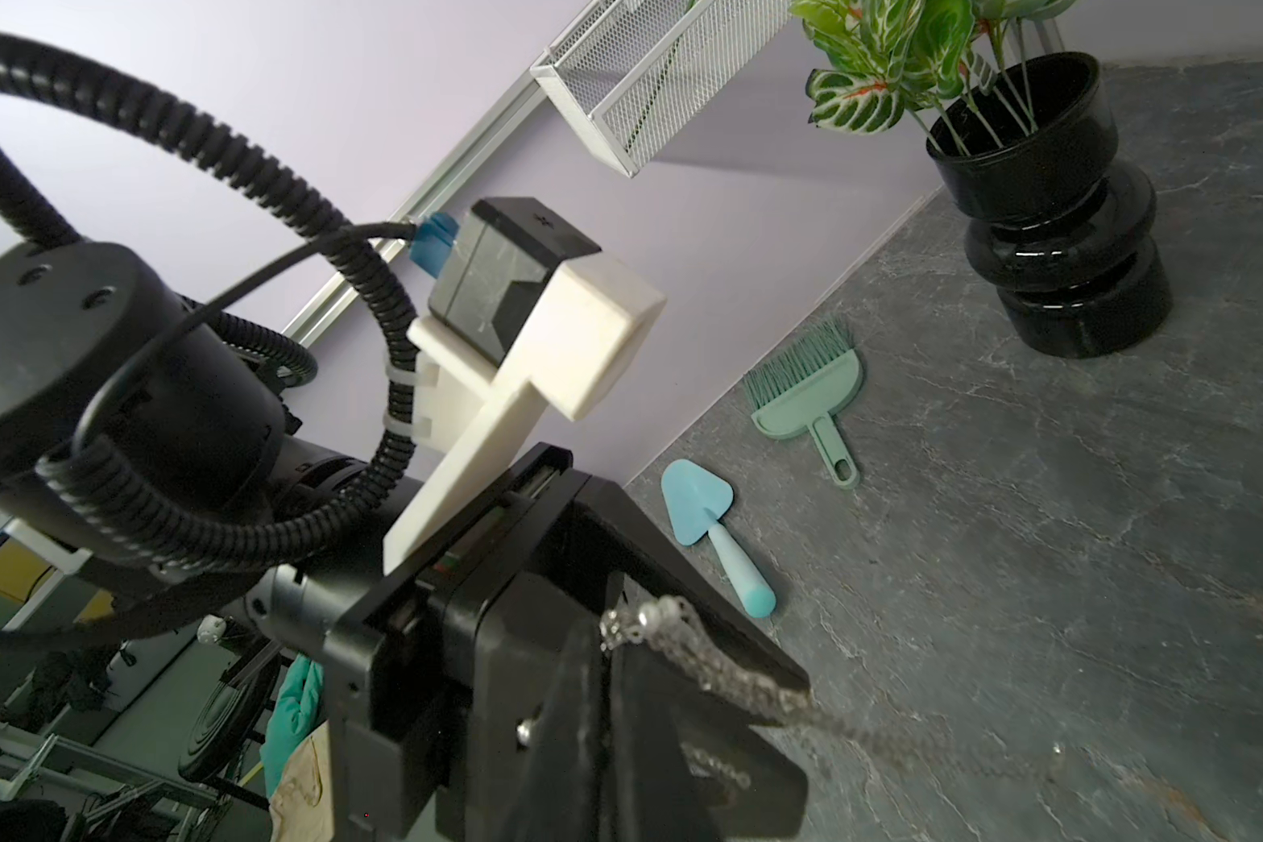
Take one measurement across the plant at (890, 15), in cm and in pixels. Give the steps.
Physical size ≈ 15.5 cm
Opposite edges: (794, 15), (1057, 15)
Size in the image = 1057 − 794 = 263 px
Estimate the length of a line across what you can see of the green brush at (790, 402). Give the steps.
Physical size ≈ 9.9 cm
Opposite edges: (752, 402), (846, 404)
Size in the image = √((846 − 752)² + (404 − 402)²) = 94 px
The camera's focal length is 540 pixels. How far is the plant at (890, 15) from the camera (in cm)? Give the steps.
Depth = focal length × physical size ÷ size in the image = 540 × 15.5 ÷ 263 = 31.8 cm
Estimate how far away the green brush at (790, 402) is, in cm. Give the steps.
Depth = focal length × physical size ÷ size in the image = 540 × 9.9 ÷ 94 = 56.9 cm
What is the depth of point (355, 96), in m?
0.508
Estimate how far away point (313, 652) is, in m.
0.149
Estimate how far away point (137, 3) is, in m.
0.456
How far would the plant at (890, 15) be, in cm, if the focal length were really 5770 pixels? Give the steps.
Depth = focal length × physical size ÷ size in the image = 5770 × 15.5 ÷ 263 = 340.1 cm
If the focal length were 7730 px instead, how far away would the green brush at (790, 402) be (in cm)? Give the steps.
Depth = focal length × physical size ÷ size in the image = 7730 × 9.9 ÷ 94 = 814.1 cm
